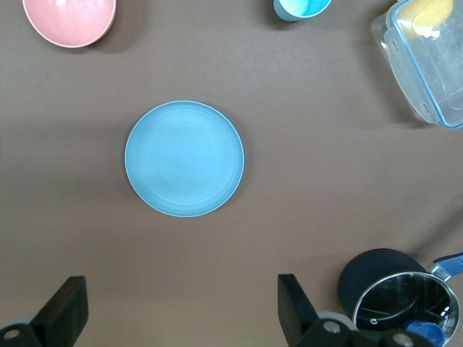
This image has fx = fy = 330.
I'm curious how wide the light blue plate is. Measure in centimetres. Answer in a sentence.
For the light blue plate, the width is 20.5 cm.

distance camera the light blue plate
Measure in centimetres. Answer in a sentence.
From the lens, the light blue plate is about 56.8 cm away.

